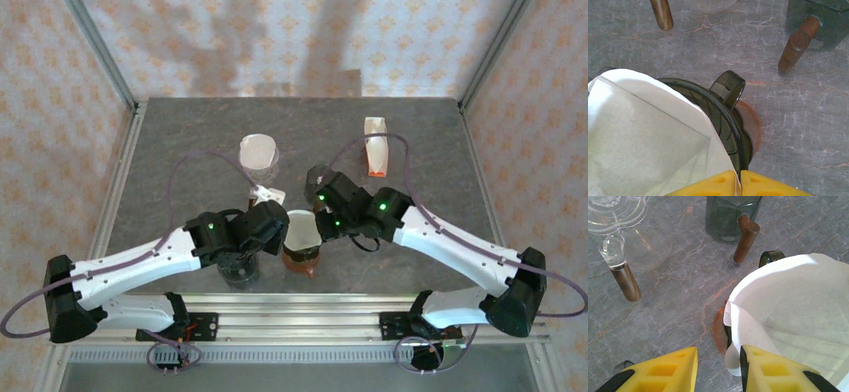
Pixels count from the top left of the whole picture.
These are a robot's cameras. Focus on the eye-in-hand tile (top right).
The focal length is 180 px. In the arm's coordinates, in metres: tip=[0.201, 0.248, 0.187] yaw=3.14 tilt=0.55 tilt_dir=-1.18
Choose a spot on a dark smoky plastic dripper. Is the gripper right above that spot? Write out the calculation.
Dark smoky plastic dripper: pixel (726, 123)
Going straight down, the gripper lands at: (744, 171)
Gap right in the picture ≈ -0.010 m
Gap up in the picture ≈ 0.029 m
Picture right, in the arm's axes = (cos(yaw), sin(yaw)) = (cos(3.14), sin(3.14)) = (-1.000, 0.002)
Picture up, in the arm's axes = (-sin(yaw), cos(yaw)) = (-0.002, -1.000)
Move = gap right × picture right + gap up × picture up = -0.010 × (-1.000, 0.002) + 0.029 × (-0.002, -1.000) = (0.010, -0.029) m
New position = tip + move = (0.201, 0.248) + (0.010, -0.029) = (0.211, 0.219) m
Distance to move = √(0.010² + (-0.029)²) = 0.031 m
Lined up (within 0.02 m)? 0.031 ≥ 0.02, so no
